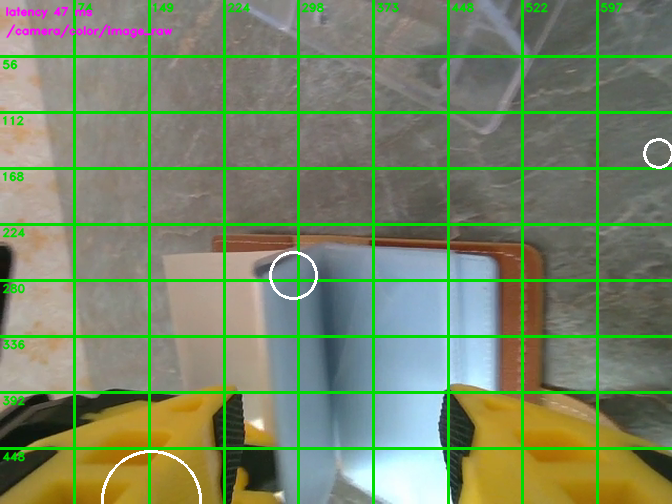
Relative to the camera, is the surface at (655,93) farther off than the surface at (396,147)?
Nope

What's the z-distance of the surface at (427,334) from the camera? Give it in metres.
0.135

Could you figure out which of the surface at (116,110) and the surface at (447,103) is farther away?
surface at (116,110)

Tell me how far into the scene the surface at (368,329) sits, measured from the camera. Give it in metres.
0.149

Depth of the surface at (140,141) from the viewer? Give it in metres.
0.296

